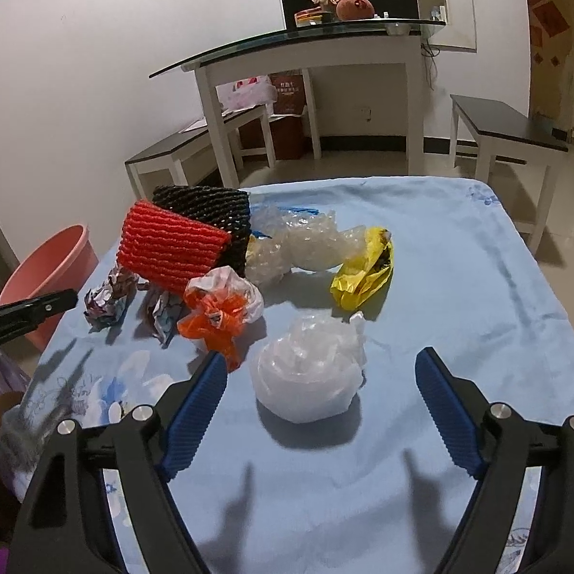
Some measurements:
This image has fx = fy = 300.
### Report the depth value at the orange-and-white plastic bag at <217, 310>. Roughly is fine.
about 19 centimetres

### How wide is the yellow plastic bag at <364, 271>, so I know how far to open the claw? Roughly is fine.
about 4 centimetres

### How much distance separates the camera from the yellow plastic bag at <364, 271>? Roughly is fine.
about 22 centimetres

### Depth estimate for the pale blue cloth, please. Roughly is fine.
about 25 centimetres

